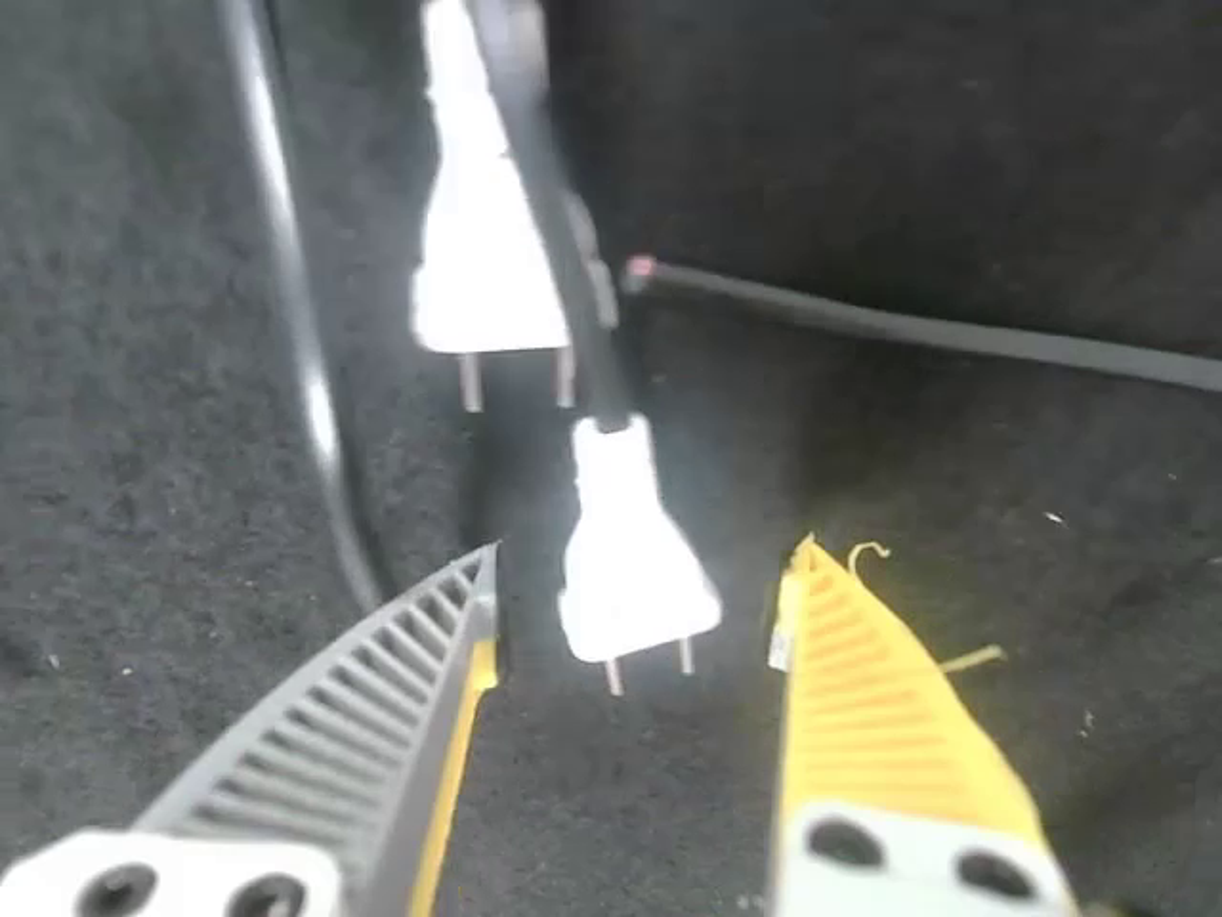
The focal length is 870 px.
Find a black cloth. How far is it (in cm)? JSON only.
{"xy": [155, 383], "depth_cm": 11.0}
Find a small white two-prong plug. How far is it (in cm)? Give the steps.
Pixel: (640, 575)
Opposite edges: (573, 450), (654, 646)
Apparent size = √((654 - 573)² + (646 - 450)²) = 212 px
True size ≈ 3.1 cm
Depth = focal length × true size / apparent size = 870 × 3.1 / 212 = 12.7 cm
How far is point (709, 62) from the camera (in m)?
0.098
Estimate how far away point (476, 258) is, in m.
0.098
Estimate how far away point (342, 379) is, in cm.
11.3
